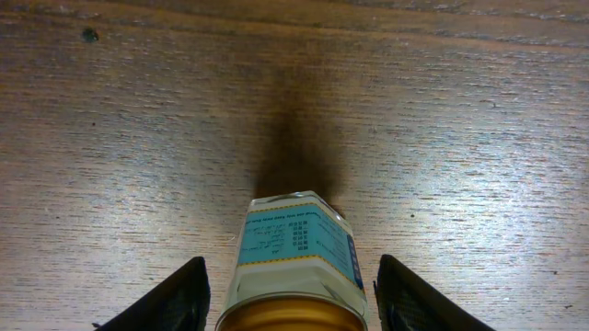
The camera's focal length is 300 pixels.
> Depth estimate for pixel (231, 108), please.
3.6 in.
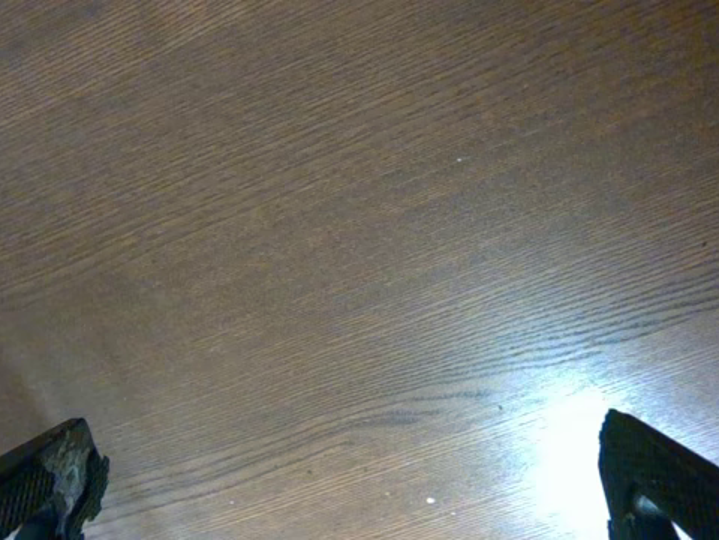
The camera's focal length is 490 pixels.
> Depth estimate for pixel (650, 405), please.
12.9 in.
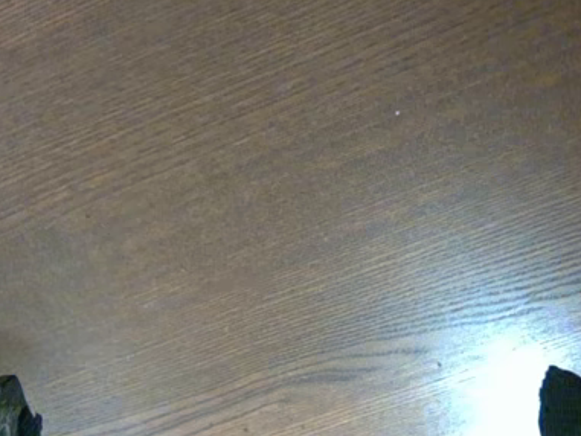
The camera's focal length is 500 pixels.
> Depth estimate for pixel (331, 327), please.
12.5 in.
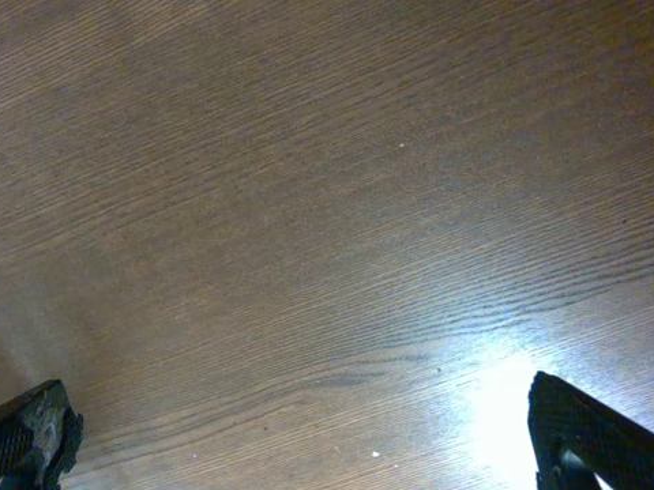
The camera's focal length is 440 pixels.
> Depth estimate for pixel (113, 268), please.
11.8 in.
